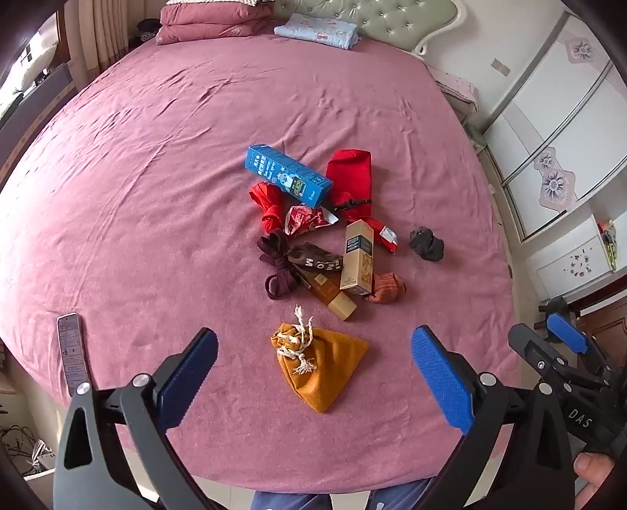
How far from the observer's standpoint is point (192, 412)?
27.7 centimetres

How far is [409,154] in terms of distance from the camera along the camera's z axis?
588mm

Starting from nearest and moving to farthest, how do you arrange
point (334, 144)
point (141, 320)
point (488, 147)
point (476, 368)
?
point (141, 320) → point (476, 368) → point (334, 144) → point (488, 147)

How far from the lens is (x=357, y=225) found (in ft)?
1.361

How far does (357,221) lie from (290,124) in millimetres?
340

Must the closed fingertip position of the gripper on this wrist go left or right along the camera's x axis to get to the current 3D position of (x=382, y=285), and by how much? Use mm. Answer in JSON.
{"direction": "right", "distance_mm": 109}

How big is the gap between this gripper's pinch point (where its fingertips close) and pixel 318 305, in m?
0.257

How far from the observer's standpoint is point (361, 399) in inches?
13.12

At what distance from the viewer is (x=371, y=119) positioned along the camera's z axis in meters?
0.629

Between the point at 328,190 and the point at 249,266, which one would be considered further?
the point at 328,190

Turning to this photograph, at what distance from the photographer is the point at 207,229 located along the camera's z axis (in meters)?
0.394

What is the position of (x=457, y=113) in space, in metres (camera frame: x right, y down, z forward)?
(1.088, -1.132, 1.344)

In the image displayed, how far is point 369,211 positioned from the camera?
1.427ft

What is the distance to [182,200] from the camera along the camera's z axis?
0.405 meters

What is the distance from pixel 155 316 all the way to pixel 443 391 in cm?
39.5

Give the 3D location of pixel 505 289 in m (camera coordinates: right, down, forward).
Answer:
(0.517, 0.073, 0.499)

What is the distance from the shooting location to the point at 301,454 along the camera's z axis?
280 millimetres

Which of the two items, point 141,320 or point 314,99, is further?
point 314,99

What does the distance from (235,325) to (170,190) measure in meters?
0.301

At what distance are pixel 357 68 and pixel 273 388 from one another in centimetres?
120.4

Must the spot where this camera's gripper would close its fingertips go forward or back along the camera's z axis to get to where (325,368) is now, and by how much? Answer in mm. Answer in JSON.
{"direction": "forward", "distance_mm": 190}

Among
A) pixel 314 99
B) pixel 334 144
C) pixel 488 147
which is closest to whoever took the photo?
pixel 334 144

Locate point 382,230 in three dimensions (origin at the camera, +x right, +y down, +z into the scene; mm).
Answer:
(128, -60, 441)

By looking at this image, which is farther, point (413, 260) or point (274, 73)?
point (274, 73)

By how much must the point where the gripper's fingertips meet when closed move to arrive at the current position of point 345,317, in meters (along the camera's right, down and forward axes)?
(0.048, 0.050, 0.232)

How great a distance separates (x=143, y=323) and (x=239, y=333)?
168 mm

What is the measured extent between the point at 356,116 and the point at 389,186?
11.06 inches
